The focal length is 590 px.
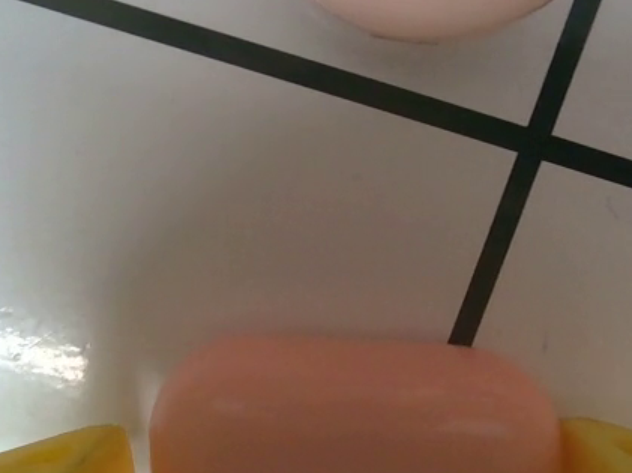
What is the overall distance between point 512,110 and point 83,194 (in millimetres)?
67

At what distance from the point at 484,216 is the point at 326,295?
1.08 inches

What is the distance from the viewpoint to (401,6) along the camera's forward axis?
71mm

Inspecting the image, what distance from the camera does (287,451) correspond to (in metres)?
0.081

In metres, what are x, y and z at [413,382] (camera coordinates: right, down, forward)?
(0.014, 0.021, 0.084)

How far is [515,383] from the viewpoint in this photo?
0.088 meters

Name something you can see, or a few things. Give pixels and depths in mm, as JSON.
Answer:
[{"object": "salmon charging case", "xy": [349, 445], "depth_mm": 81}]

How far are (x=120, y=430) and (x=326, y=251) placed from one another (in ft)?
0.138

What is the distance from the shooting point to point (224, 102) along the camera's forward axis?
0.089 metres

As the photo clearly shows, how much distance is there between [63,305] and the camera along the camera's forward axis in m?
0.098

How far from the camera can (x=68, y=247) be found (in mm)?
95

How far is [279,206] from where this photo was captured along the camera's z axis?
9.2 cm

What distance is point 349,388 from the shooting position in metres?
0.083

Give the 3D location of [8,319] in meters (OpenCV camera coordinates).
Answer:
(-0.051, 0.014, 0.099)

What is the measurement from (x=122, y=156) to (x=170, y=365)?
0.035m
